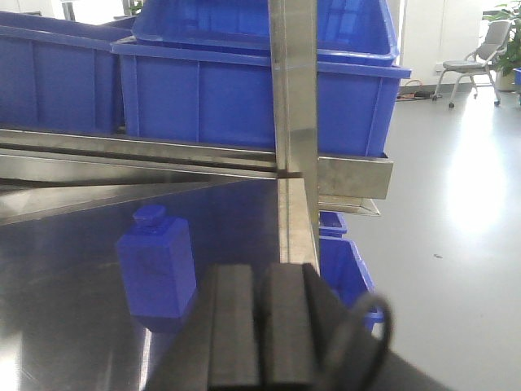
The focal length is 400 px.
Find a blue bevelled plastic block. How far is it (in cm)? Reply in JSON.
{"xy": [155, 250], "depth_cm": 30.6}
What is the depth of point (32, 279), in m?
0.391
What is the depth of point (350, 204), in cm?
70.2
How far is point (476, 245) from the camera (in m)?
1.728
